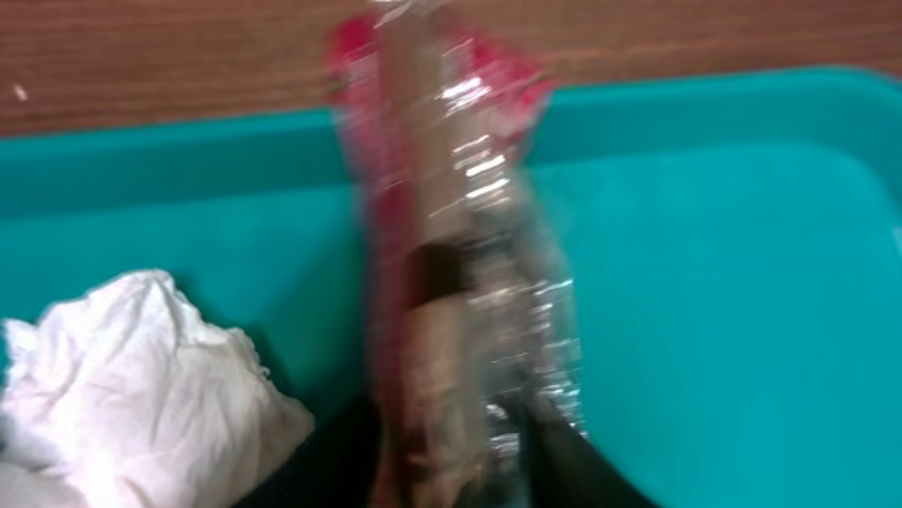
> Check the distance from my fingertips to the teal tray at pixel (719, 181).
About 9.8 centimeters.
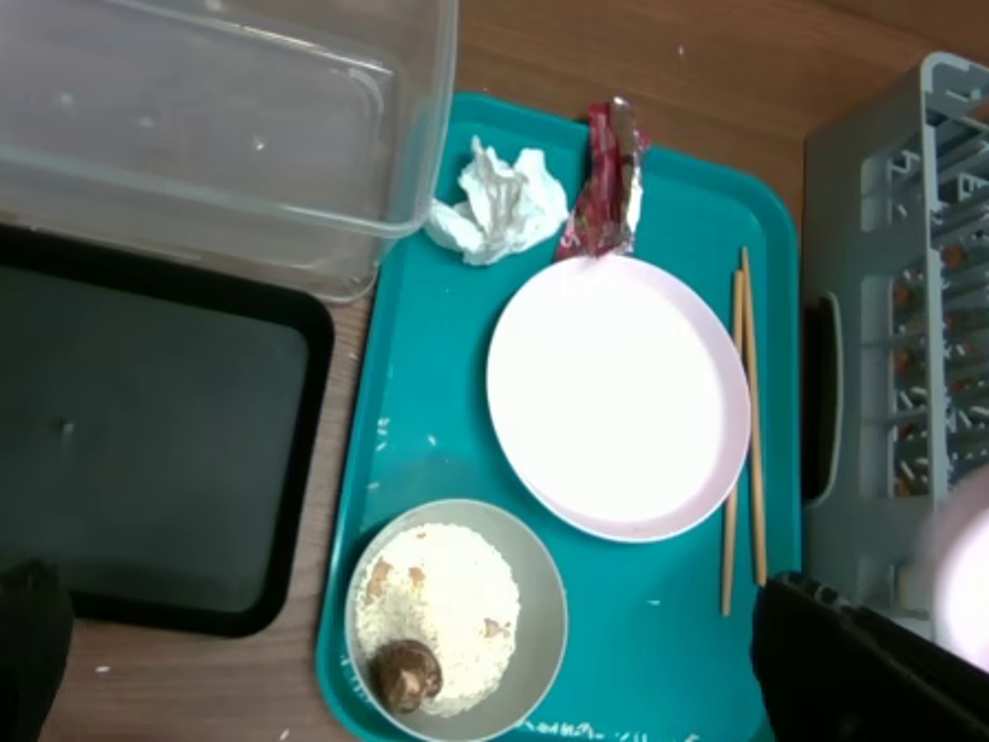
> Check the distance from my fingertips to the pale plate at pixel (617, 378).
About 40.7 centimeters.
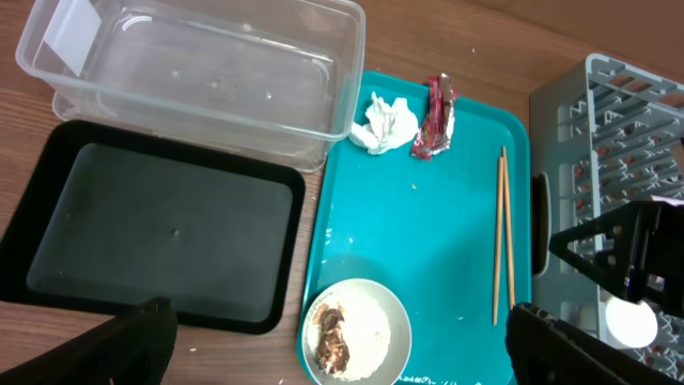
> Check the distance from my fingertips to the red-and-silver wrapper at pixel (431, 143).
About 42.1 centimeters.
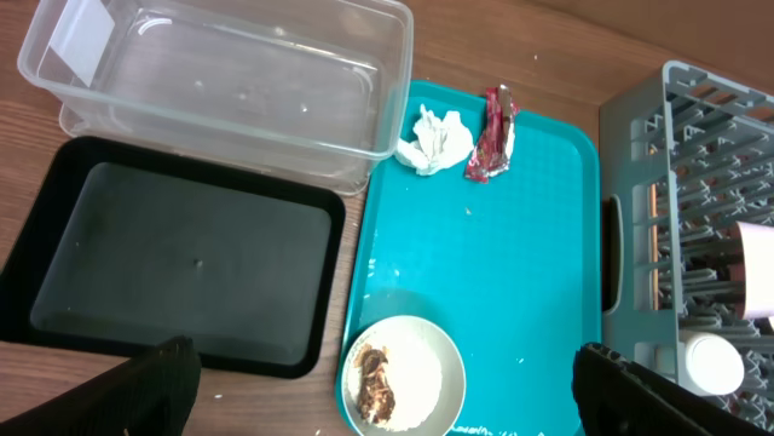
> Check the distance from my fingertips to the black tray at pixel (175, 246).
About 36.3 centimeters.
